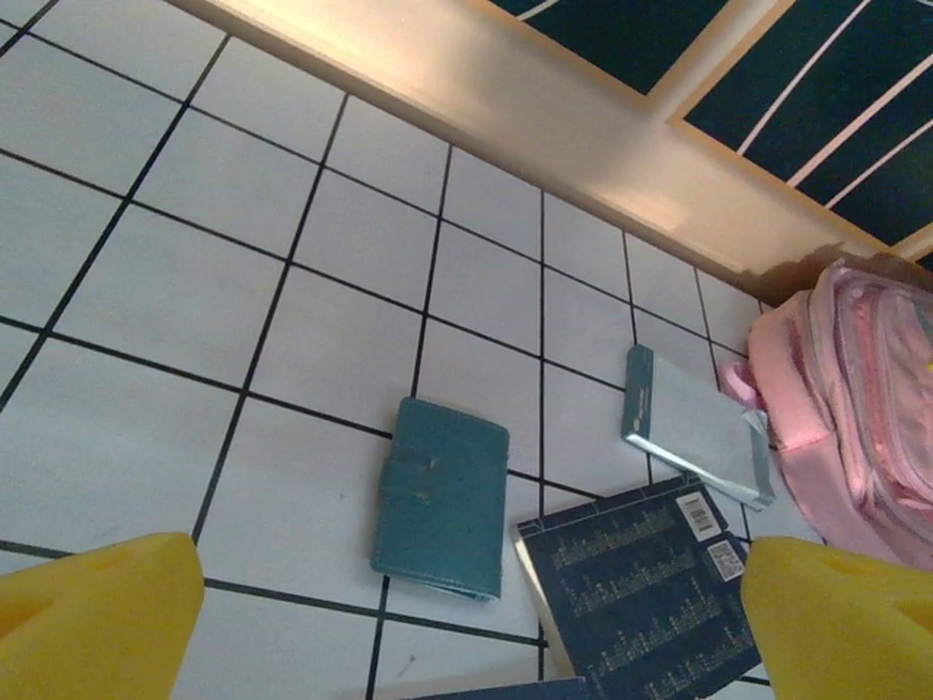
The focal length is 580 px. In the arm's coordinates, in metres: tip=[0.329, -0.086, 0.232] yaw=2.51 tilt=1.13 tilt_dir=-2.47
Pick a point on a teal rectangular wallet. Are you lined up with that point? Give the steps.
Teal rectangular wallet: pixel (440, 499)
Going straight down, the gripper lands at: (225, 677)
Offset right in the picture ~ 0.093 m
Offset up in the picture ~ 0.093 m
Picture right, in the arm's axes = (cos(yaw), sin(yaw)) = (cos(2.51), sin(2.51)) = (-0.807, 0.590)
Picture up, in the arm's axes = (-sin(yaw), cos(yaw)) = (-0.590, -0.807)
Move = offset right * picture right + offset up * picture up = 0.093 * (-0.807, 0.590) + 0.093 * (-0.590, -0.807) = (-0.130, -0.020) m
New position = tip + move = (0.329, -0.086) + (-0.130, -0.020) = (0.199, -0.106) m
Distance to move = sqrt((-0.130)**2 + (-0.020)**2) = 0.132 m
Lined up (within 0.02 m)? 0.132 >= 0.02, so no
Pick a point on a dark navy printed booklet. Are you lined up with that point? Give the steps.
Dark navy printed booklet: pixel (642, 584)
Going straight down, the gripper lands at: (225, 677)
Offset right in the picture ~ 0.242 m
Offset up in the picture ~ 0.064 m
Picture right, in the arm's axes = (cos(yaw), sin(yaw)) = (cos(2.51), sin(2.51)) = (-0.807, 0.590)
Picture up, in the arm's axes = (-sin(yaw), cos(yaw)) = (-0.590, -0.807)
Move = offset right * picture right + offset up * picture up = 0.242 * (-0.807, 0.590) + 0.064 * (-0.590, -0.807) = (-0.233, 0.091) m
New position = tip + move = (0.329, -0.086) + (-0.233, 0.091) = (0.096, 0.005) m
Distance to move = sqrt((-0.233)**2 + 0.091**2) = 0.250 m
Lined up (within 0.02 m)? 0.250 >= 0.02, so no
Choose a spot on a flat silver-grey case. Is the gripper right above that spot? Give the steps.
Flat silver-grey case: pixel (697, 426)
Going straight down, the gripper lands at: (225, 677)
Offset right in the picture ~ 0.327 m
Offset up in the picture ~ 0.197 m
Picture right, in the arm's axes = (cos(yaw), sin(yaw)) = (cos(2.51), sin(2.51)) = (-0.807, 0.590)
Picture up, in the arm's axes = (-sin(yaw), cos(yaw)) = (-0.590, -0.807)
Move = offset right * picture right + offset up * picture up = 0.327 * (-0.807, 0.590) + 0.197 * (-0.590, -0.807) = (-0.380, 0.034) m
New position = tip + move = (0.329, -0.086) + (-0.380, 0.034) = (-0.051, -0.052) m
Distance to move = sqrt((-0.380)**2 + 0.034**2) = 0.382 m
Lined up (within 0.02 m)? 0.382 >= 0.02, so no
